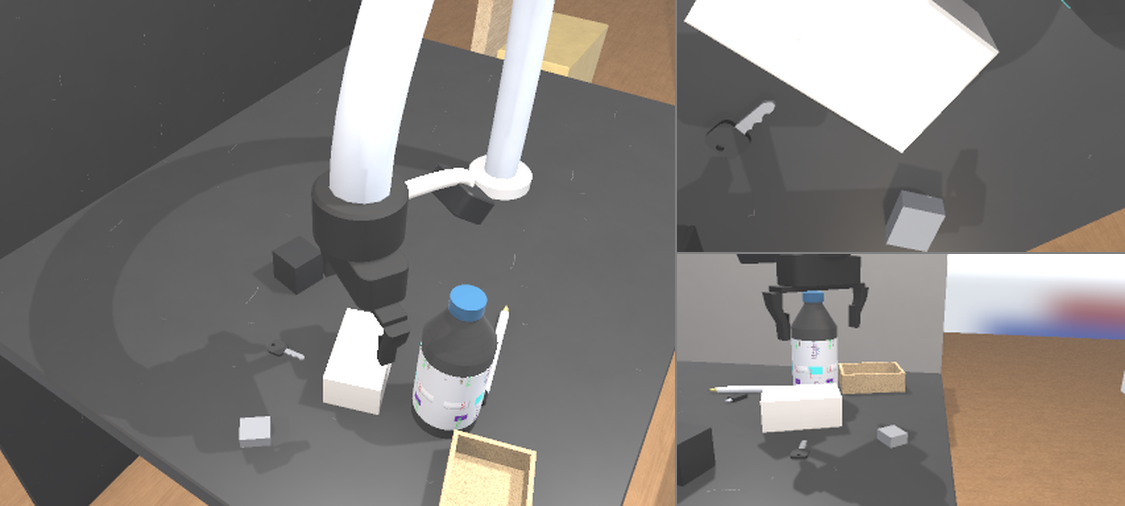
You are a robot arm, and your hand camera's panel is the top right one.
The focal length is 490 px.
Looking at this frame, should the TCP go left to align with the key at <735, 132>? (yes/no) Yes
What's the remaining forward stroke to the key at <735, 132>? About 112 millimeters
